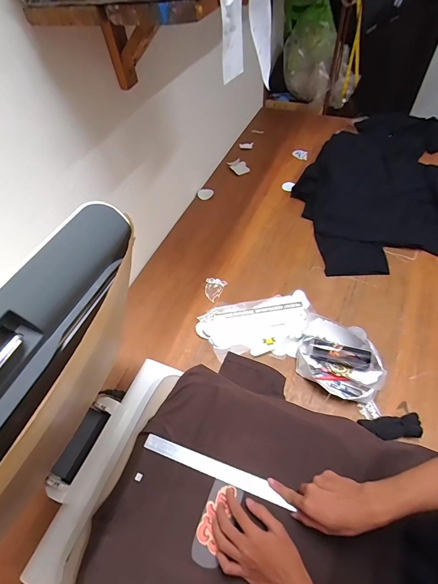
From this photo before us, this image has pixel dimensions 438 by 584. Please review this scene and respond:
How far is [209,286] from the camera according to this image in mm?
935

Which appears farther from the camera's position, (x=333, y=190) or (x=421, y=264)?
(x=333, y=190)

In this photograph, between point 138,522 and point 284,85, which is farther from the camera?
point 284,85

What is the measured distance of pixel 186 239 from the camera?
3.517ft

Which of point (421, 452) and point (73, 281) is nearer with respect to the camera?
point (73, 281)

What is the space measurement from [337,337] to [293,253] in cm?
32.9

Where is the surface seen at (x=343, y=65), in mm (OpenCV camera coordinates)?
(532, -971, 1329)

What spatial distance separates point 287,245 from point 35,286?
82.4 cm

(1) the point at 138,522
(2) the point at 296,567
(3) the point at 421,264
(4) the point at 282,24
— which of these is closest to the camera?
(2) the point at 296,567

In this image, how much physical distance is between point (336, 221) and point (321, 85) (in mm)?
736

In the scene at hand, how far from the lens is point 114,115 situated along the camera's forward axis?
2.933ft

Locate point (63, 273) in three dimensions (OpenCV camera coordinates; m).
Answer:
(-0.161, -0.019, 0.321)

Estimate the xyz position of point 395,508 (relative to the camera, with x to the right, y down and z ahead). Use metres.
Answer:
(0.240, 0.295, 0.422)

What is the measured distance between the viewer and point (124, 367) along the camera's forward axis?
2.633 feet

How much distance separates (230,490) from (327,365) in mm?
363

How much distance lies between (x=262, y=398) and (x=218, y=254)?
50.1cm

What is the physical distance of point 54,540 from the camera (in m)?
0.533

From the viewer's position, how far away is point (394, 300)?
845 millimetres

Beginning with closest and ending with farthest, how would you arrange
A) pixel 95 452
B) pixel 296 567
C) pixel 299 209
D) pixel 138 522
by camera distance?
pixel 296 567 → pixel 138 522 → pixel 95 452 → pixel 299 209

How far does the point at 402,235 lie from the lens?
1.116 m

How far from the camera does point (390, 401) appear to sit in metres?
0.721

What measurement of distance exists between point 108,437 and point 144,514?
154mm

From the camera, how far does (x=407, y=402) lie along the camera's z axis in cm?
72.0
